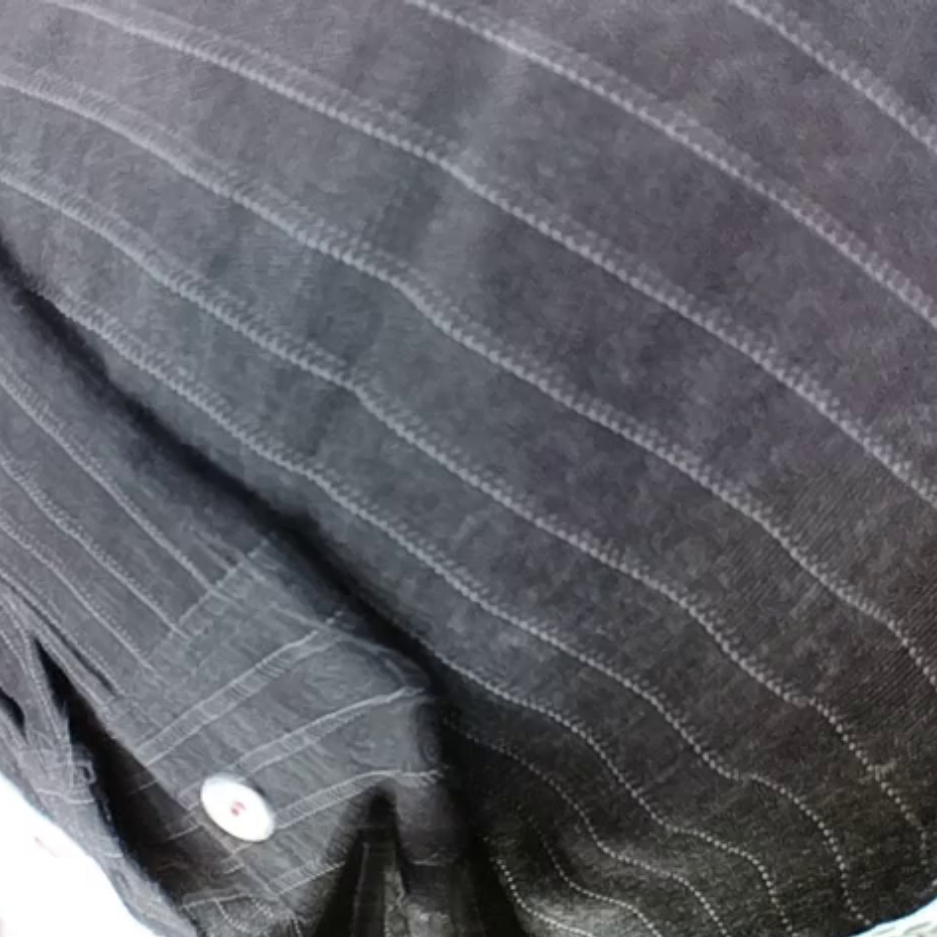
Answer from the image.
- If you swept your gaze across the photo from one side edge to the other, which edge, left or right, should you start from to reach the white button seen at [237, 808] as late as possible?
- Right
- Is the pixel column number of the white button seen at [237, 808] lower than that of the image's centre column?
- Yes
